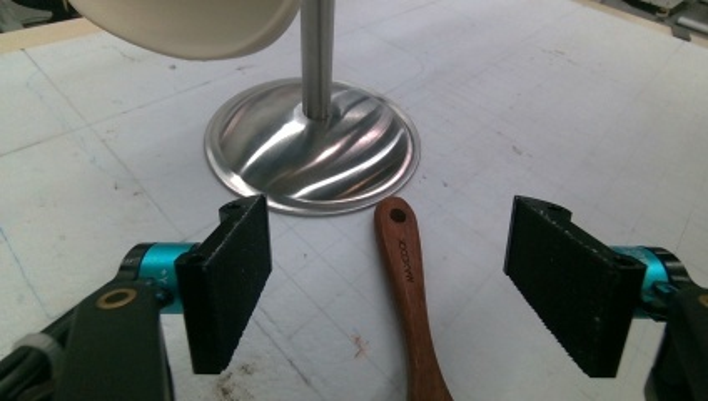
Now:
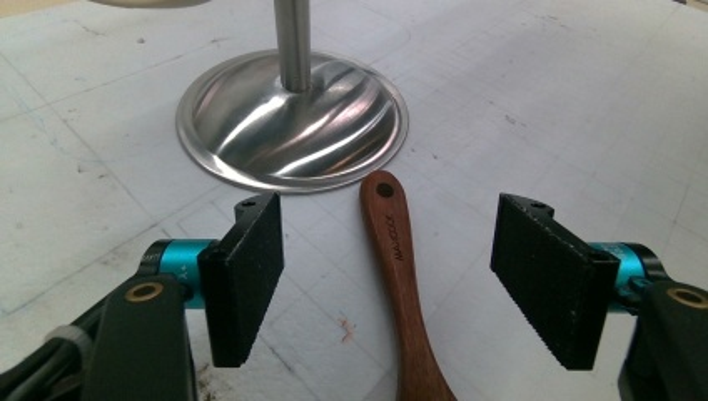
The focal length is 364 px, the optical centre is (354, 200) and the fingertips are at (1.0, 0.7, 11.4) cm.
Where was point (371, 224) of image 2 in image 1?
[384, 247]
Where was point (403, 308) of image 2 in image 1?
[414, 327]
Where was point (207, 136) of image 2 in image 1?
[232, 158]
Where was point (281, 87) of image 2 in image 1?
[302, 114]
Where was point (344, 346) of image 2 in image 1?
[357, 361]
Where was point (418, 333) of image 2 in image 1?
[427, 351]
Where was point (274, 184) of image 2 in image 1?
[293, 206]
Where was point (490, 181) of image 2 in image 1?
[496, 209]
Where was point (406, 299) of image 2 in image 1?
[416, 319]
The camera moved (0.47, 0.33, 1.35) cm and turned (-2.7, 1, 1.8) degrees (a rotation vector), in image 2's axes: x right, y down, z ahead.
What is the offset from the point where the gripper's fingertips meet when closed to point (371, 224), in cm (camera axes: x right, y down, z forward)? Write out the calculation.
In image 1: (384, 247)
Lens distortion: small
Corrected for the turn = (384, 247) rotated by (2.7, -1, -1.8) degrees = (379, 229)
Disparity in x = 379 - 371 = 8 px, too small to triangulate
Depth ≈ 17.5 cm
Right of the camera = (x - centre x) * depth / focal length = (371 - 354) * 17.5 / 364 = 0.8 cm
Down from the camera = (y - centre y) * depth / focal length = (224 - 200) * 17.5 / 364 = 1.2 cm
Offset = (right, down, depth) - fingertips = (0.8, 1.2, 17.5) - (1.0, 0.7, 11.4) = (-0.2, 0.5, 6.1) cm
Between the fingers? no
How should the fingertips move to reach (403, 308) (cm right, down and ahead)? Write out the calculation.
In image 1: (414, 327)
Lens distortion: small
Corrected for the turn = (414, 327) rotated by (2.7, -1, -1.8) degrees = (410, 306)
Disparity in x = 410 - 403 = 7 px, too small to triangulate
Depth ≈ 15.0 cm
Right of the camera = (x - centre x) * depth / focal length = (403 - 354) * 15.0 / 364 = 2.0 cm
Down from the camera = (y - centre y) * depth / focal length = (308 - 200) * 15.0 / 364 = 4.5 cm
Offset = (right, down, depth) - fingertips = (2.0, 4.5, 15.0) - (1.0, 0.7, 11.4) = (1.0, 3.8, 3.6) cm
Between the fingers? no
